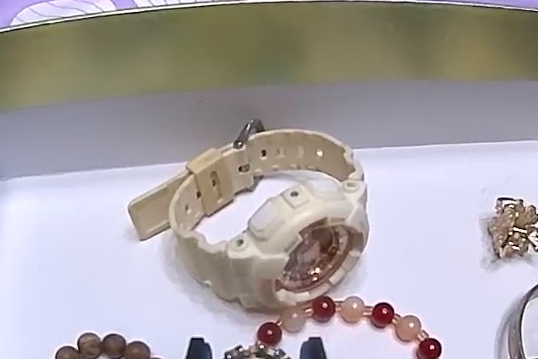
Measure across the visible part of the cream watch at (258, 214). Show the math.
Actual span ≈ 6.1 cm
Edges: (217, 150), (311, 298)
Apparent span = √((311 - 217)² + (298 - 150)²) = 175 px
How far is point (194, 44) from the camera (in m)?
0.161
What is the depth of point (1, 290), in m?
0.171
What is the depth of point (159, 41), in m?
0.159
